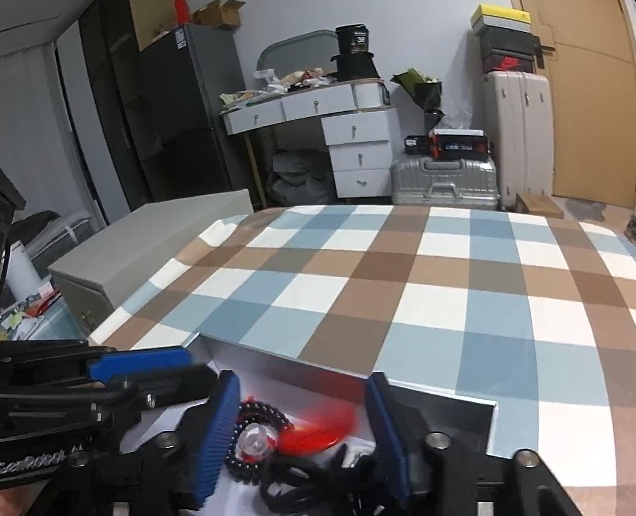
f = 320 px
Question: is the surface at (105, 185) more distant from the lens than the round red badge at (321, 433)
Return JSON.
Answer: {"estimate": true}

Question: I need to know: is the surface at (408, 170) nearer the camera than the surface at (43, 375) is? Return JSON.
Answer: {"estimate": false}

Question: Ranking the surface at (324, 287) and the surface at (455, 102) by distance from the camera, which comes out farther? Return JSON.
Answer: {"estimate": "surface at (455, 102)"}

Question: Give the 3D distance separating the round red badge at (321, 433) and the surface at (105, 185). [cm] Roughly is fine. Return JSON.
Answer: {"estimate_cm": 317}

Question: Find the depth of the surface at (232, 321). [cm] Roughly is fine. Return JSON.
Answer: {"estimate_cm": 31}

